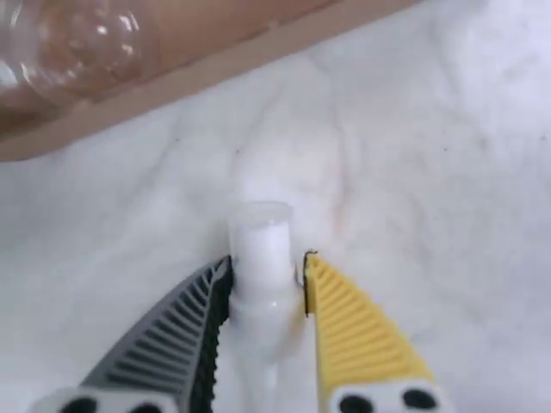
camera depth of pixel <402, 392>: 7.6 centimetres
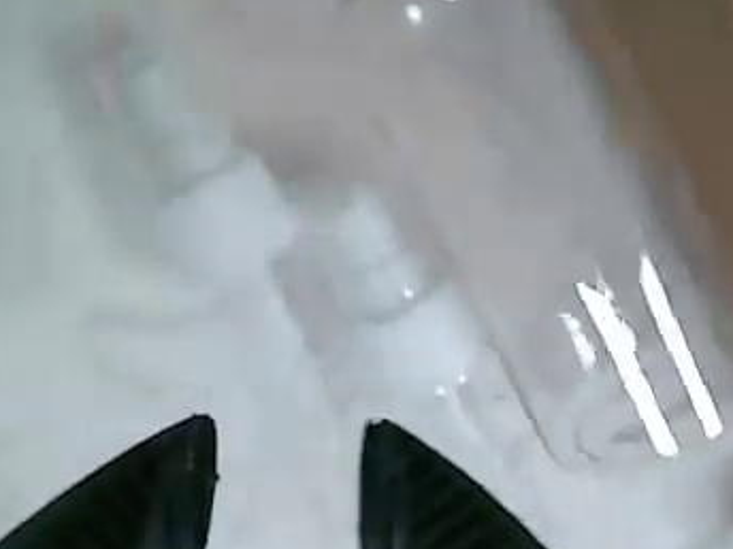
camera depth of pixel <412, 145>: 19.7 centimetres
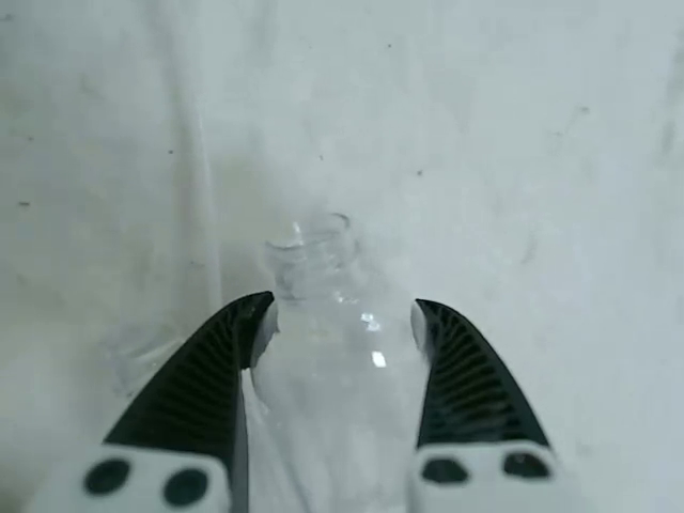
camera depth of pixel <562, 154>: 16.3 centimetres
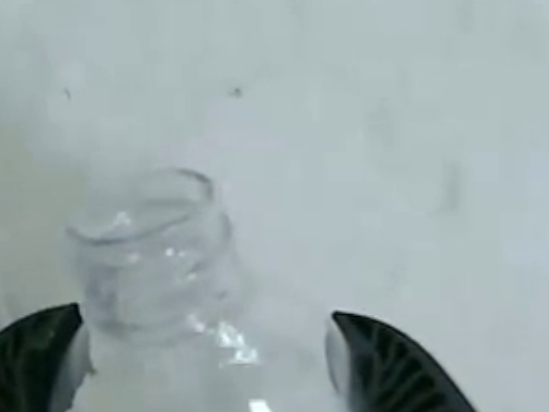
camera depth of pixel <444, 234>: 17.3 centimetres
